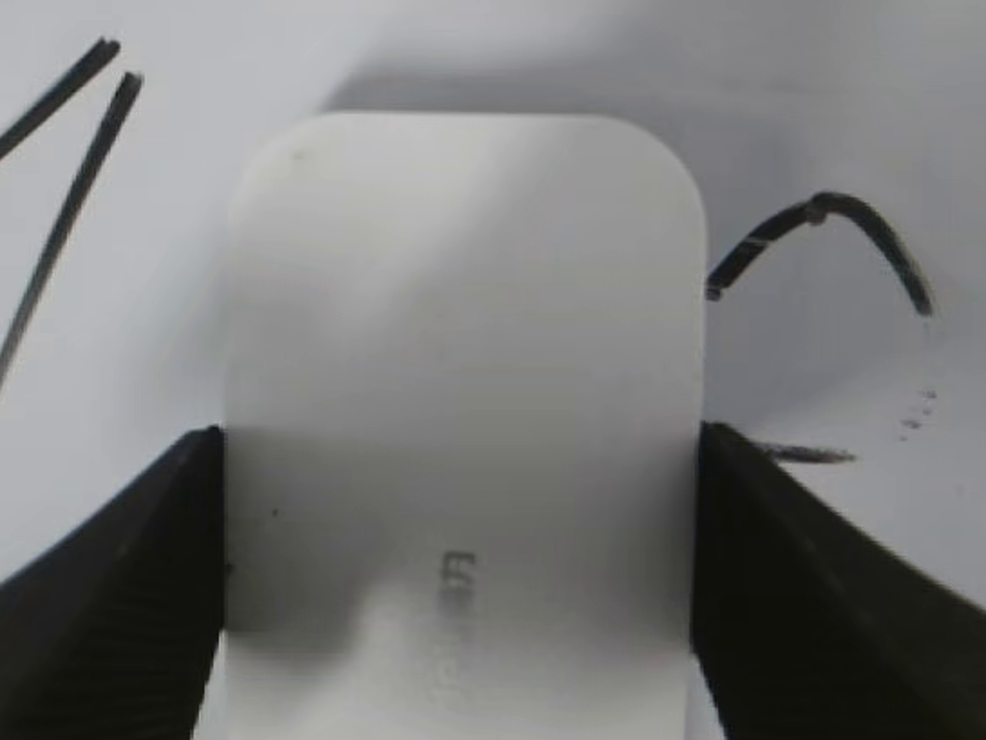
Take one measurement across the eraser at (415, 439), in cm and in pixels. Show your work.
Actual size ≈ 6.0 cm
Edge pixels: (227, 439), (697, 439)
Size in pixels = 697 − 227 = 470 px
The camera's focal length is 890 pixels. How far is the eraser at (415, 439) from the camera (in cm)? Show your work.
Distance = focal length × actual size / size in pixels = 890 × 6.0 / 470 = 11.4 cm
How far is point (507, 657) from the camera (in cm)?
11.3
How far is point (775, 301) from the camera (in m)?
0.150
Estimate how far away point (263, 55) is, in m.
0.146
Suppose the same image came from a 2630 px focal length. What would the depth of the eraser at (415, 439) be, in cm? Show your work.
Distance = focal length × actual size / size in pixels = 2630 × 6.0 / 470 = 33.6 cm
